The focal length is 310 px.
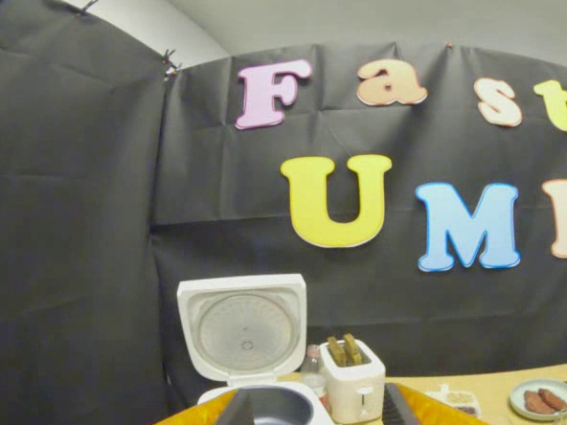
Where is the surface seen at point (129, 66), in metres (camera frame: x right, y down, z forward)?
(-0.673, -0.749, 1.065)

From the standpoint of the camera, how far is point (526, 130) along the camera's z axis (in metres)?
0.81

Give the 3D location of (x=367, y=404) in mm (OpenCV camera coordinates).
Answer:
(187, 498, 555)

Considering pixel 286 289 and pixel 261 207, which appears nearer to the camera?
pixel 286 289

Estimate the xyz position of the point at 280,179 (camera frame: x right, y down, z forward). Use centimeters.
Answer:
(-1.3, -13.3, 107.1)

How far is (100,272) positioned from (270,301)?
0.65m

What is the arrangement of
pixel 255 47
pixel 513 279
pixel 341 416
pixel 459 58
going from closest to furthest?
pixel 341 416, pixel 513 279, pixel 459 58, pixel 255 47

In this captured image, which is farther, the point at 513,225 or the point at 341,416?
the point at 513,225

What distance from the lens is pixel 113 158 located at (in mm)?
997

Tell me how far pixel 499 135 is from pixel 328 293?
88.3cm

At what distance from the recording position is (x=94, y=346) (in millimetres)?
743

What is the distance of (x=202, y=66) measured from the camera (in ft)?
4.35

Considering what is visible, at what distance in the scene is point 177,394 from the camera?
1.02 metres

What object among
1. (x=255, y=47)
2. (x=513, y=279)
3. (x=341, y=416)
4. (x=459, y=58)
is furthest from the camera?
(x=255, y=47)

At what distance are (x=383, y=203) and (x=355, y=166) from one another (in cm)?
16.9

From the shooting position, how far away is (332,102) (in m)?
1.08

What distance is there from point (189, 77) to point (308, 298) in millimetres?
1271

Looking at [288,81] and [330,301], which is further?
[288,81]

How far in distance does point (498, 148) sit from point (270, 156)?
0.81m

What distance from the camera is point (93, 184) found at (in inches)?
35.28

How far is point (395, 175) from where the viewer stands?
3.172ft

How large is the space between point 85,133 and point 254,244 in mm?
768

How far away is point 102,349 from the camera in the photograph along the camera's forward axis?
2.516 ft
